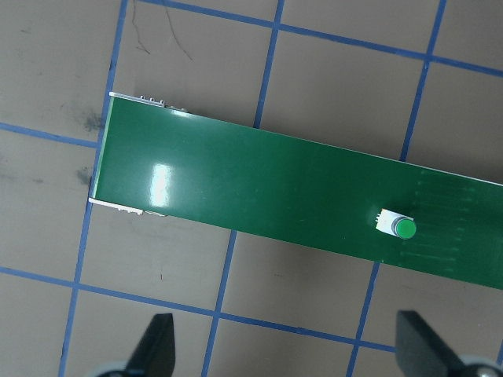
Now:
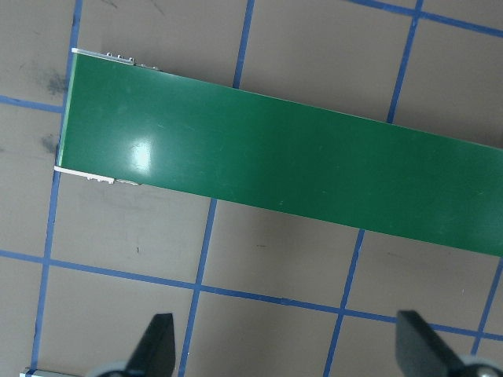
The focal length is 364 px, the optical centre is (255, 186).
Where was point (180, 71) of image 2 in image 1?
[205, 110]
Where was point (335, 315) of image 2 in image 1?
[351, 346]
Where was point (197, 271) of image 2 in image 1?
[217, 298]
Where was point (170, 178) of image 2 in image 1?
[194, 211]
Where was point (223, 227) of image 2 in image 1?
[242, 256]
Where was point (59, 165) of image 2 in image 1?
[92, 196]
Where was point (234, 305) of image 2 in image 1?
[251, 333]
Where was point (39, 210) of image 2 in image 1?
[72, 237]
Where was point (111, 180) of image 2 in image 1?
[140, 211]
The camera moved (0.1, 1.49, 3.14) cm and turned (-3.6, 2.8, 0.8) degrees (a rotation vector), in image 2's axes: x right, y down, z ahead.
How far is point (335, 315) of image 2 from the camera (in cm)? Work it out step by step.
Same point in image 1: (351, 346)
Lens distortion: small
Corrected for the turn = (351, 346) rotated by (3.6, -2.8, -0.8) degrees = (332, 317)
Disparity in x = 332 - 335 = -3 px, too small to triangulate
Estimated depth ≈ 60.1 cm
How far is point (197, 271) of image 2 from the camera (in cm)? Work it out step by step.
Same point in image 1: (217, 298)
Lens distortion: small
Corrected for the turn = (217, 298) rotated by (3.6, -2.8, -0.8) degrees = (201, 275)
Disparity in x = 201 - 197 = 4 px, too small to triangulate
Estimated depth ≈ 58.2 cm
